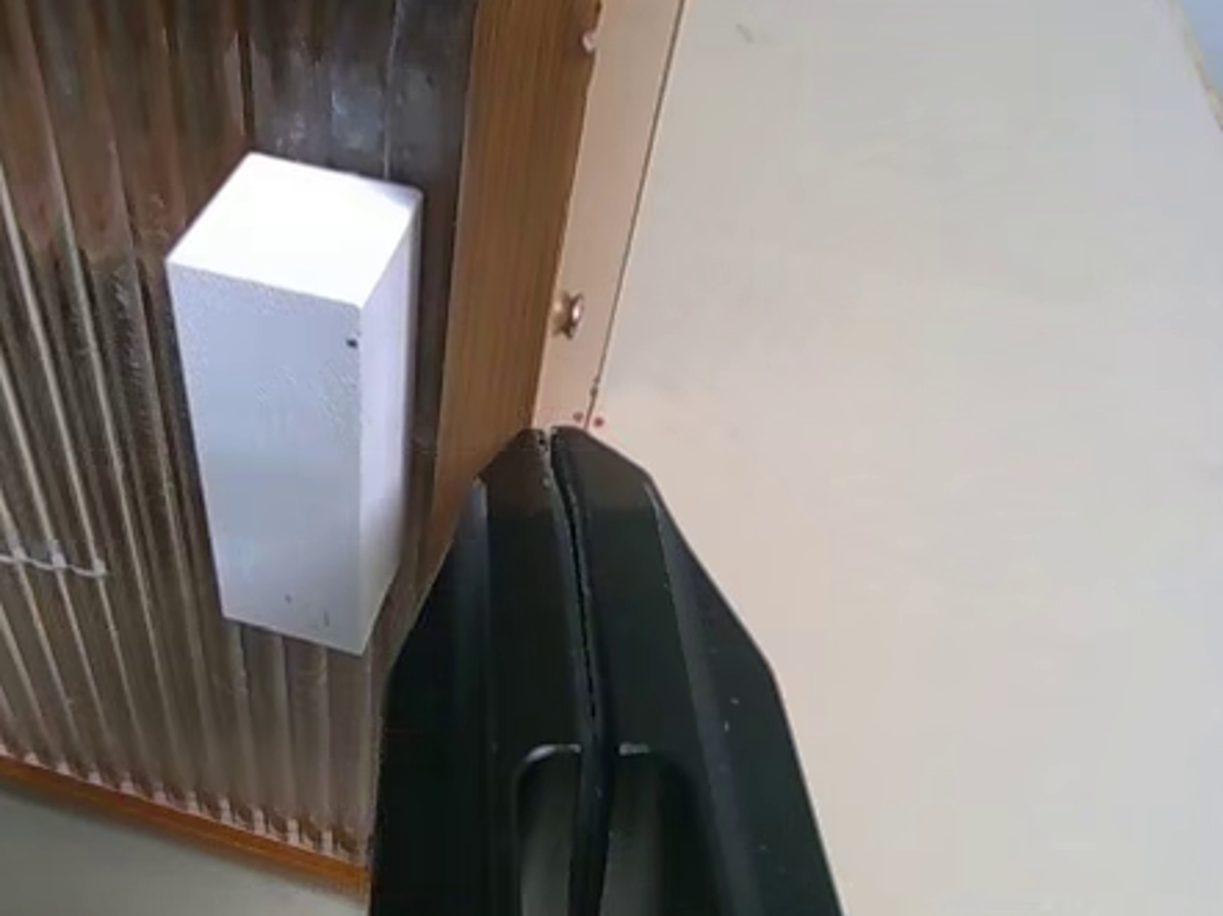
grip width for the white handle: 0.8 inches.
